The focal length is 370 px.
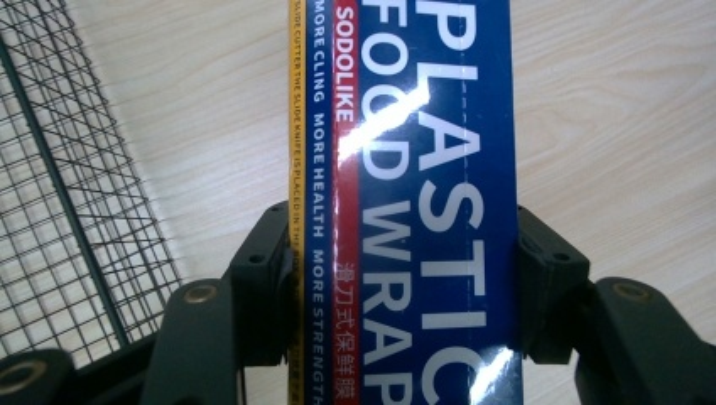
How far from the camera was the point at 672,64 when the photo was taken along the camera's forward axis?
25.4 centimetres

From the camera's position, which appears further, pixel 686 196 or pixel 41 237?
pixel 686 196

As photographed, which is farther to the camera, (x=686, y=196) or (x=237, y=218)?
(x=686, y=196)

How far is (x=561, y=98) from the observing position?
0.247 metres

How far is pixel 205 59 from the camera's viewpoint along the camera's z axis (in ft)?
0.755

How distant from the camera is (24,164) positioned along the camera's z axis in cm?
21.7

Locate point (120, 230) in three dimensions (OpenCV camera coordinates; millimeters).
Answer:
(-144, 17, 220)

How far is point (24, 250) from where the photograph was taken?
0.214m

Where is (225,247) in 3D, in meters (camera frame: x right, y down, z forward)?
(-0.082, 0.027, 0.225)

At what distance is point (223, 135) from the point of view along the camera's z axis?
0.229 metres

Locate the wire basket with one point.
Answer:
(59, 210)

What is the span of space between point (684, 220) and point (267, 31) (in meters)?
0.307

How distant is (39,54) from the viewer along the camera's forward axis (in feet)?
0.727

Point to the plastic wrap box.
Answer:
[406, 203]

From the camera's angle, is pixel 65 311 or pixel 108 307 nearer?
pixel 108 307

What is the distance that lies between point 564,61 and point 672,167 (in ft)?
0.343

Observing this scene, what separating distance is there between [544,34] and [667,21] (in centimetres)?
9.1

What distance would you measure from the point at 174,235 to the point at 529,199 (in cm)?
22.7

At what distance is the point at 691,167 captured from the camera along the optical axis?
25.1cm
